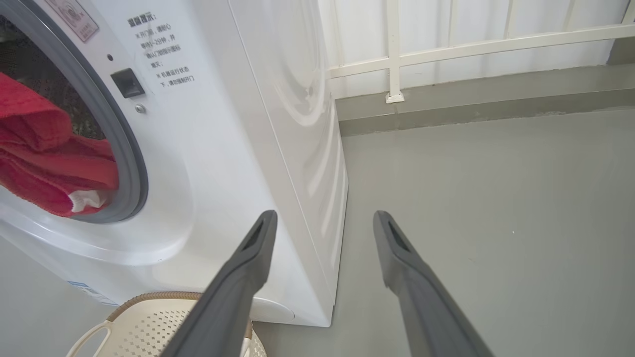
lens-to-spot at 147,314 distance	451 mm
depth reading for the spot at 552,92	805 mm
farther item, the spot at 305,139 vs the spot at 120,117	the spot at 305,139
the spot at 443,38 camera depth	898 mm
